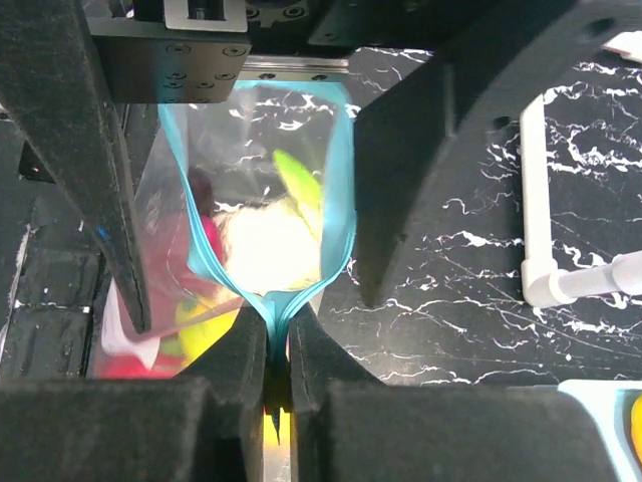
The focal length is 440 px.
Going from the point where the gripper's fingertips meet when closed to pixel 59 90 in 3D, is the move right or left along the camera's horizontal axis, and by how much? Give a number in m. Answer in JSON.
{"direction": "left", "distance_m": 0.036}

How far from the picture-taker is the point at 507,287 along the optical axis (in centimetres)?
47.7

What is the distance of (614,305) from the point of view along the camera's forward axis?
509mm

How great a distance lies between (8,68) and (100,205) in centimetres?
3.7

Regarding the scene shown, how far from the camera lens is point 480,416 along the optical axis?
32 mm

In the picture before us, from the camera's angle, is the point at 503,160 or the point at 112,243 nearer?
the point at 112,243

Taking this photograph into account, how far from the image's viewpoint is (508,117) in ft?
0.40

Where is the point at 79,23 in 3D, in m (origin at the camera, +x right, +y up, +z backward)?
(-0.041, 0.037, -0.070)

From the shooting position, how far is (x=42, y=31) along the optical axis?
0.07 m

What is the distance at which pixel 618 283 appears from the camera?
1.206 feet

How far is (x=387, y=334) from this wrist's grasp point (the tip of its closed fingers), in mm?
296

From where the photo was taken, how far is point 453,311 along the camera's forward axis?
452 mm

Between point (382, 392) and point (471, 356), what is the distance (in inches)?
17.61

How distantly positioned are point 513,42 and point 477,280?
0.40 meters

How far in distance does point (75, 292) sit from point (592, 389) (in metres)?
0.51

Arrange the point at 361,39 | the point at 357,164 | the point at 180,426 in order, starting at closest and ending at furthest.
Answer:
the point at 180,426 < the point at 361,39 < the point at 357,164

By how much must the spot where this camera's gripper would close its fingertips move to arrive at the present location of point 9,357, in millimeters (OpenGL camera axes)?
(-240, -75, -183)

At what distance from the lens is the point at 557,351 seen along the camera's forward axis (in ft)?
1.55

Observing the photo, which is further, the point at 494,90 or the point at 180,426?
the point at 494,90

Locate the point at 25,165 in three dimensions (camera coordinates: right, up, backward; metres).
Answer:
(-0.269, 0.069, -0.373)

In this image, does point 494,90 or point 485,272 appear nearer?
point 494,90

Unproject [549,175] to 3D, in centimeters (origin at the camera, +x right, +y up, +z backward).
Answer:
(27.0, 7.8, -53.8)

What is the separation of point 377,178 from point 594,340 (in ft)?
1.48

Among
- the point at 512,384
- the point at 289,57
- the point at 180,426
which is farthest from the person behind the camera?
the point at 512,384

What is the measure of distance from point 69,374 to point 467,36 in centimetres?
37.3

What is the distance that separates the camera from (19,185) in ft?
1.21

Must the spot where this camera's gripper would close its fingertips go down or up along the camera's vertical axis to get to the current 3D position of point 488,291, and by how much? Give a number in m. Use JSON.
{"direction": "down", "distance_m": 0.033}
